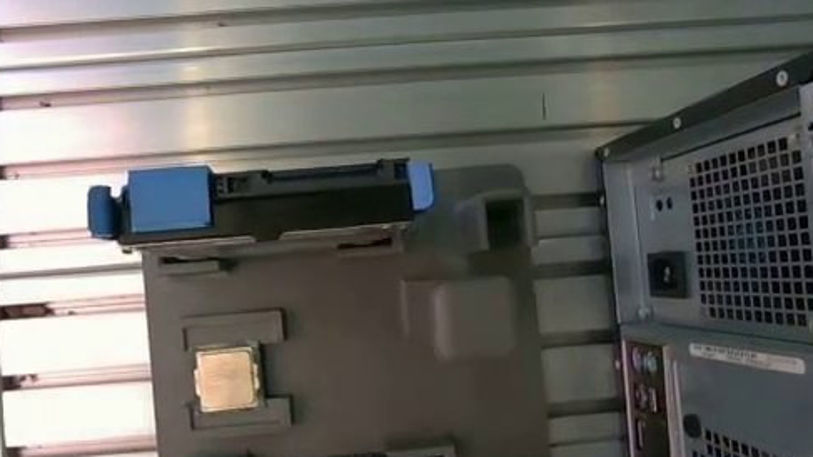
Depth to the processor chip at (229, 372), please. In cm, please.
Estimated at 35.4 centimetres.
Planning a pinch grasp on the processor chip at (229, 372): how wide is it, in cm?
The processor chip at (229, 372): about 3.5 centimetres.
